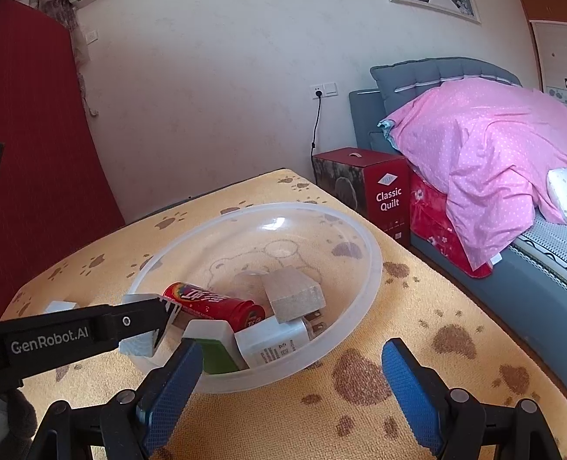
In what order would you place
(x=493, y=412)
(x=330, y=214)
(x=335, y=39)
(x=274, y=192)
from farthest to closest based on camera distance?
(x=335, y=39) > (x=274, y=192) > (x=330, y=214) > (x=493, y=412)

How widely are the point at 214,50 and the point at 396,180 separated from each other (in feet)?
4.102

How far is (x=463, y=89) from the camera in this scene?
1.050 m

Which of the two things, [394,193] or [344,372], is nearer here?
[344,372]

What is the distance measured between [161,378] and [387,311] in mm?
162

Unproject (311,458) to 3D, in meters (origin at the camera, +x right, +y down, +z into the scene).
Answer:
(0.014, 0.117, 0.101)

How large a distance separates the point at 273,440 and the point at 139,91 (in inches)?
67.26

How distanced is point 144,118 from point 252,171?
2.451 ft

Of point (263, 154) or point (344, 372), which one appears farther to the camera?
point (263, 154)

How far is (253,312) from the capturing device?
0.586ft

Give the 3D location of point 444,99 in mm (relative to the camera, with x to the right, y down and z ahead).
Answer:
(835, -737, 1126)

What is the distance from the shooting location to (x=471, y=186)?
0.845m

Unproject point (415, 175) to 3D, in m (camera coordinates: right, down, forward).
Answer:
(0.665, -0.300, 1.235)

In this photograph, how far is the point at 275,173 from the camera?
1.840ft

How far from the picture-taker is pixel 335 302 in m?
0.200

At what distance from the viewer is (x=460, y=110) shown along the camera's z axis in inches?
36.65

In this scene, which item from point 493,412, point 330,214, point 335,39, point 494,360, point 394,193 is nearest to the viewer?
point 493,412

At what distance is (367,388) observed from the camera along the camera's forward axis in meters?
0.132

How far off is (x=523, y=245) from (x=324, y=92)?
1.365m

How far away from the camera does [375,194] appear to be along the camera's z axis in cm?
119.5

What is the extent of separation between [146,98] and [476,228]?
1775 millimetres

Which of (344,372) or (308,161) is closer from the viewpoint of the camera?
(344,372)

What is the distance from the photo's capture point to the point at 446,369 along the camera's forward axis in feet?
0.413
